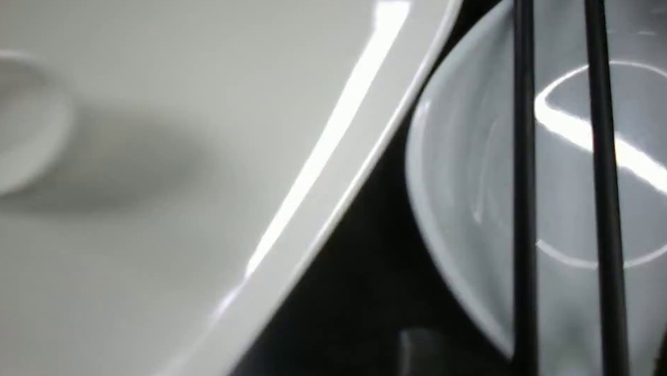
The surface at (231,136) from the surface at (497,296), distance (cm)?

Straight line: 9.2 centimetres.

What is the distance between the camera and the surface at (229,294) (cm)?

Roughly 19.2 centimetres from the viewpoint.

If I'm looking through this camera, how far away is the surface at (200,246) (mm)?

Maybe 197 millimetres.

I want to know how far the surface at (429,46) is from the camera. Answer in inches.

7.2 inches from the camera.

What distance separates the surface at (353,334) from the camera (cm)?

Close to 20.7 centimetres.

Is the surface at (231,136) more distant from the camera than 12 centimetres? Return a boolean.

true

